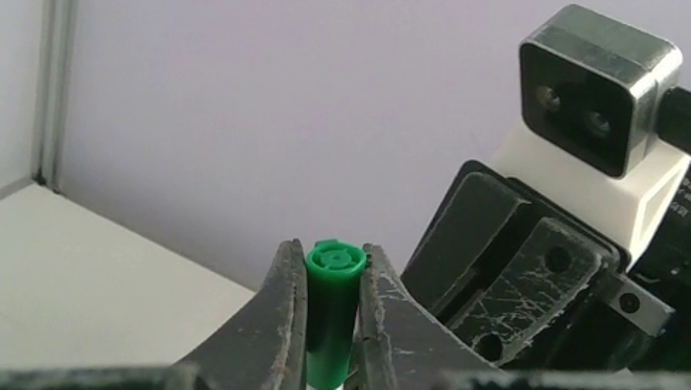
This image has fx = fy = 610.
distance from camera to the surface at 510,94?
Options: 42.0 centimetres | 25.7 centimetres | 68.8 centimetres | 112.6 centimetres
68.8 centimetres
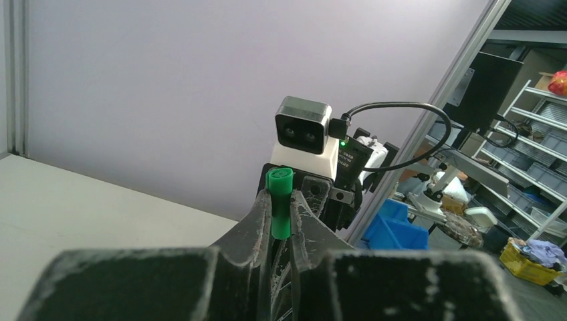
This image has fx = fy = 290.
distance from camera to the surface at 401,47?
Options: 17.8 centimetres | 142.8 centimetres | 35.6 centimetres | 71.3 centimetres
71.3 centimetres
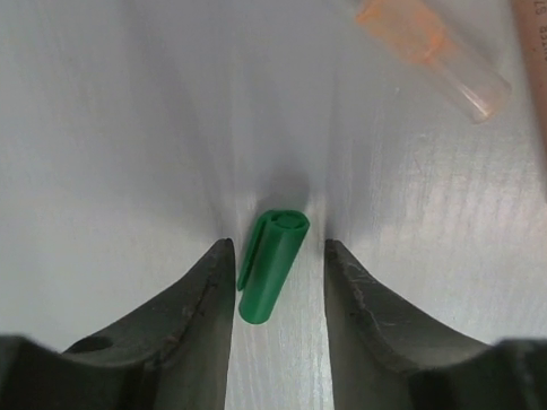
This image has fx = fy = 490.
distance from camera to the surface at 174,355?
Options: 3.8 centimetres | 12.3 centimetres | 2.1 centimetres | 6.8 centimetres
6.8 centimetres
